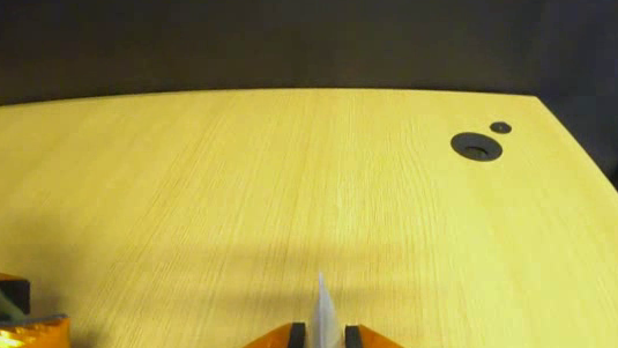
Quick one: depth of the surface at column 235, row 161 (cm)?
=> 35.5
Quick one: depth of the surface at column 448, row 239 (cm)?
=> 26.4
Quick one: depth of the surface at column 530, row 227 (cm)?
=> 26.7
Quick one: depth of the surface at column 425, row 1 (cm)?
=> 35.9
